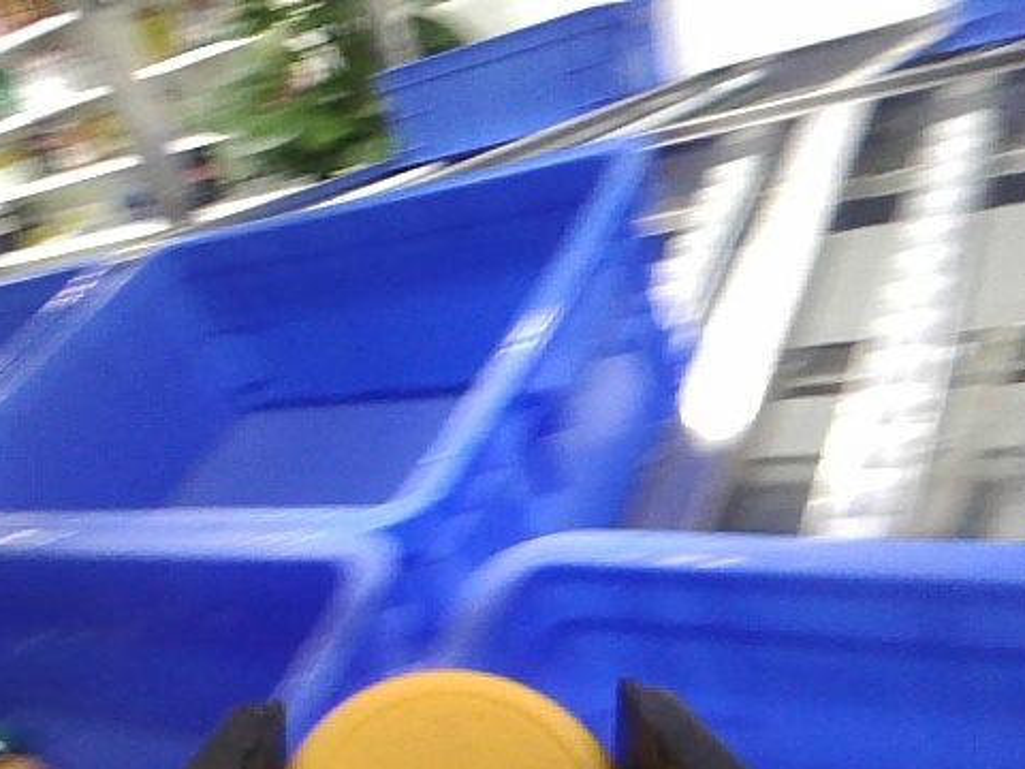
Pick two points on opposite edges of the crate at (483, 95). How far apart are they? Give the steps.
True span ≈ 44.1 cm
Edge pixels: (390, 123), (649, 43)
Span in the image = sqrt((649 - 390)^2 + (123 - 43)^2) = 271 px
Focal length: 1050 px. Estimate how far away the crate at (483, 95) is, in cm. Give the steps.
Distance from the camera = focal length * true span / span in the image = 1050 * 44.1 / 271 = 170.9 cm
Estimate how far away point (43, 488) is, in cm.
75.1
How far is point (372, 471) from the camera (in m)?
0.761
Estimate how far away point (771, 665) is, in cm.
35.4
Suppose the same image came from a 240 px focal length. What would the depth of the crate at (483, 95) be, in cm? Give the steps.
Distance from the camera = focal length * true span / span in the image = 240 * 44.1 / 271 = 39.1 cm
